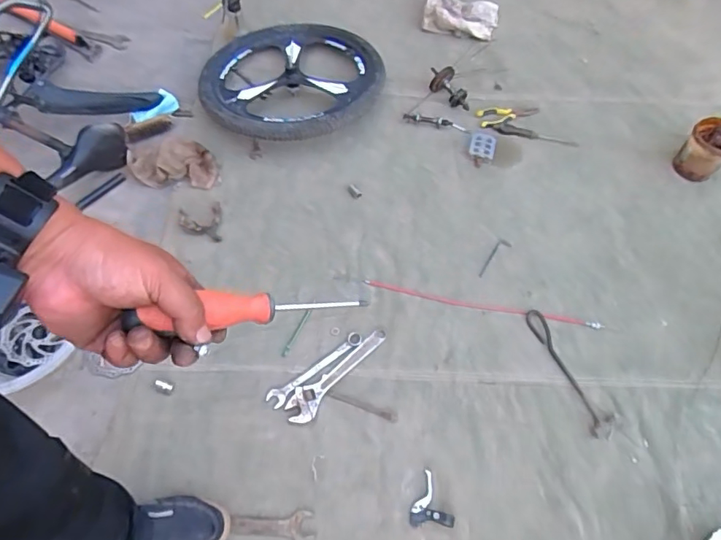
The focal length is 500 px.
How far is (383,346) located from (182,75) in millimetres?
1090

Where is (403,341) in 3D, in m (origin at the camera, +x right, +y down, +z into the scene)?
(0.098, 0.164, 1.154)

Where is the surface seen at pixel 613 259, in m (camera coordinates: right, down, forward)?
(0.608, -0.025, 1.214)

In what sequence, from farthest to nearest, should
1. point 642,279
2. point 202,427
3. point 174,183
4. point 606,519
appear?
point 174,183 > point 642,279 > point 202,427 > point 606,519

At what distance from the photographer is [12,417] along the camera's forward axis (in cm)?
56.4

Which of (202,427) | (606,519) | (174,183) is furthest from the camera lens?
(174,183)

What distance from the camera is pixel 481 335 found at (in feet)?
3.782

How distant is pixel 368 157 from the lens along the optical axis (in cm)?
144.8

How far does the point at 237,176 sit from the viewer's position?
1370 millimetres

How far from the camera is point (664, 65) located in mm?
1471

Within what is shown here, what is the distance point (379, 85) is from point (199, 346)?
1190 mm

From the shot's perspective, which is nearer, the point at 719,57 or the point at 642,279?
the point at 642,279

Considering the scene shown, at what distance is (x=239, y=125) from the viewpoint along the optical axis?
4.470 feet

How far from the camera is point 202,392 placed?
1.114 m

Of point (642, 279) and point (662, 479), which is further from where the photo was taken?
point (642, 279)

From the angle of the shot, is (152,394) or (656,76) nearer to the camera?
(152,394)

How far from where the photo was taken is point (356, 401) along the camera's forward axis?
3.600 feet

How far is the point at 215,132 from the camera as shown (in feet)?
4.830

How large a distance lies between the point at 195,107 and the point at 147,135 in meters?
0.186

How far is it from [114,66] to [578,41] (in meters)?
1.430

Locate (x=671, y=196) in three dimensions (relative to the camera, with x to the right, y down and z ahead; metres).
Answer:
(0.813, -0.192, 1.319)

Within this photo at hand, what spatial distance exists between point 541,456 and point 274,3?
159.9 cm

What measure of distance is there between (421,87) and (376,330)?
30.78 inches
